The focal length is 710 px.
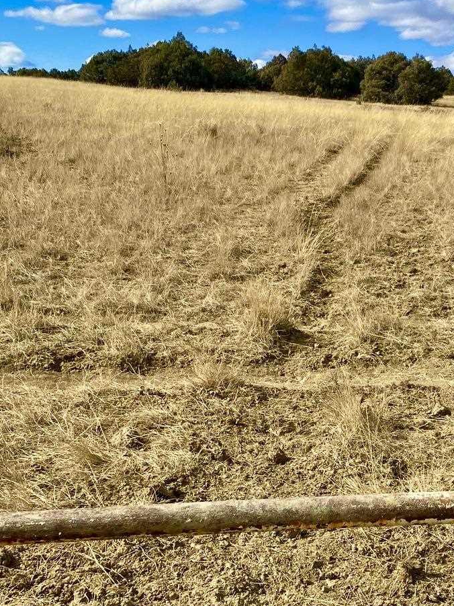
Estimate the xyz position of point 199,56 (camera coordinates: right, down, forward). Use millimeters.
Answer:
(-1463, -14715, 45494)

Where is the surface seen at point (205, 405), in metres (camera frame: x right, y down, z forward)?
(-0.14, 0.68, 4.72)

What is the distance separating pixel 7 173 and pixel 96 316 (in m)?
6.19

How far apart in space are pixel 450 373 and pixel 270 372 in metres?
1.36

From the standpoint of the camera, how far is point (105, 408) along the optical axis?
474 centimetres

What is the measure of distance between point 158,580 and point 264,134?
49.4ft

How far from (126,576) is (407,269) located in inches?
215

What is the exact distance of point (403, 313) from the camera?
6450mm

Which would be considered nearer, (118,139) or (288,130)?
(118,139)

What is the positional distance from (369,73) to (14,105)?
93.2 ft

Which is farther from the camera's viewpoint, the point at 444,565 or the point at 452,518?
the point at 444,565

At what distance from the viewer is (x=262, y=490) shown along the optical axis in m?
3.68

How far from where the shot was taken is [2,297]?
675cm

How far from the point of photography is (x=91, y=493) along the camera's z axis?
3.72m

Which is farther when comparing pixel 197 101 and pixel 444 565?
pixel 197 101

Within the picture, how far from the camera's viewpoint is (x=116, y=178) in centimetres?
1177

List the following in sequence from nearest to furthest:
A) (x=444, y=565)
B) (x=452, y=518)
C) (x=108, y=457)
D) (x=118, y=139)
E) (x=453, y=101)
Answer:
(x=452, y=518)
(x=444, y=565)
(x=108, y=457)
(x=118, y=139)
(x=453, y=101)

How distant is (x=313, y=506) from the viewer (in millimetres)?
1779

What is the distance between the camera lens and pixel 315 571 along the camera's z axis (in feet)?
9.91

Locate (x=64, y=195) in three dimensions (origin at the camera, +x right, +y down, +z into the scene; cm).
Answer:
(-220, -144, 1045)

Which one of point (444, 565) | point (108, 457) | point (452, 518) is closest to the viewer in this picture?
point (452, 518)

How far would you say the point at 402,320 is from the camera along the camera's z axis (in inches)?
246

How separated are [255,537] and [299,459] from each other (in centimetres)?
79
